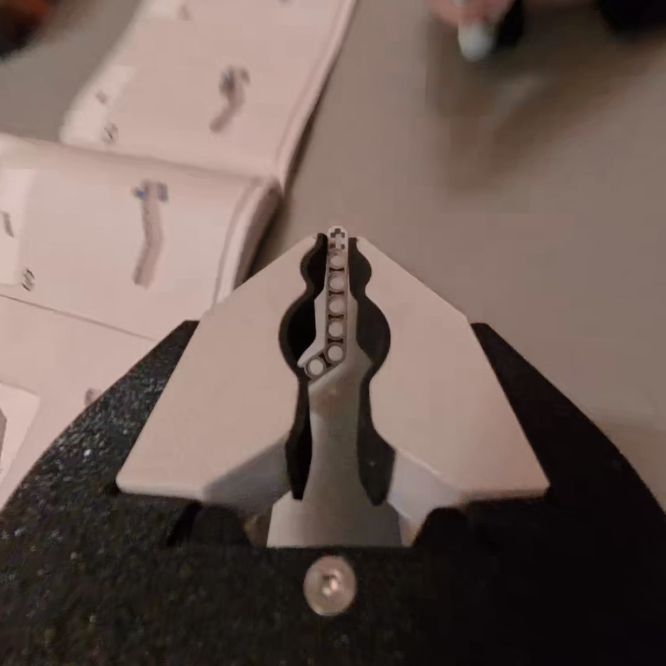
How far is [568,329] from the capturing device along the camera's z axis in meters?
0.168

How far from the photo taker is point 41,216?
18.9 centimetres

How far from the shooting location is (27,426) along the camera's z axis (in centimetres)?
18.7

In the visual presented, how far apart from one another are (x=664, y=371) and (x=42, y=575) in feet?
0.616

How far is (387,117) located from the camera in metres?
0.201

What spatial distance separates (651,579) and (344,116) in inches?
8.08

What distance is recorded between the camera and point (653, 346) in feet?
0.534

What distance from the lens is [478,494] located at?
67 millimetres

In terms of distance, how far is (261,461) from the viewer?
7.1 cm

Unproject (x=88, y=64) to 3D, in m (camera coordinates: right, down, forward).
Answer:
(-0.142, -0.158, 0.237)

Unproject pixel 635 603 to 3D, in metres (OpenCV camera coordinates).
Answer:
(0.036, 0.031, 0.056)

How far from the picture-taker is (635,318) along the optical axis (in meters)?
0.166

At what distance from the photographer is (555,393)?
81mm

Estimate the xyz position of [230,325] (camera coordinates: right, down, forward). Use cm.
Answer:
(-2.3, -0.3, 9.6)
